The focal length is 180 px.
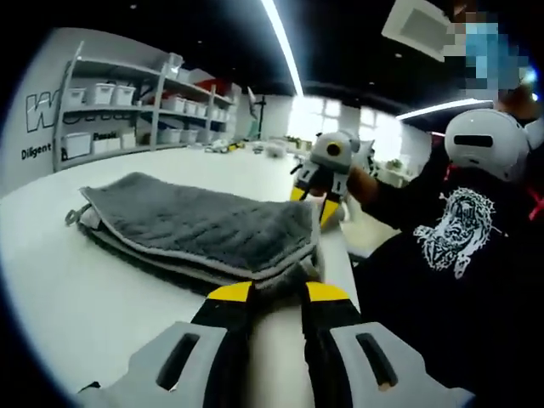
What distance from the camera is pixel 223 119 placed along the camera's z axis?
3976 millimetres

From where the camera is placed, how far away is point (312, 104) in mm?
5289

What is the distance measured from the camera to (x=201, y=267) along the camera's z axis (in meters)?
0.127

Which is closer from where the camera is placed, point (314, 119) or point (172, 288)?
point (172, 288)

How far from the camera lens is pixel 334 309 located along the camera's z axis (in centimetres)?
7.3

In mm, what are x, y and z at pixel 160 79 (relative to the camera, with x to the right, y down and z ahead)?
(-1608, -1732, 1675)

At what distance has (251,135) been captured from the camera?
85.13 inches

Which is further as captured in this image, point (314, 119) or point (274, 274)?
point (314, 119)

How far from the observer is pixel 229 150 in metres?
1.142

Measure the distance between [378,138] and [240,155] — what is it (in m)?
5.776

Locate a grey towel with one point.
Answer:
(195,225)

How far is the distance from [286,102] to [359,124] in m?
2.608

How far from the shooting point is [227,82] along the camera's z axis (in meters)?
4.215

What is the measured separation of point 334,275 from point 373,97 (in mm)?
5986

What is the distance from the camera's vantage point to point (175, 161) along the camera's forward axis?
2.331 feet

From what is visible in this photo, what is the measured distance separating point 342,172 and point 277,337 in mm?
306

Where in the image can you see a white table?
[76,314]

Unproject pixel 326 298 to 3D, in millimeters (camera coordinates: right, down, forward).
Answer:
(27, 50, 82)

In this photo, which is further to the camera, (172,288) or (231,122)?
(231,122)
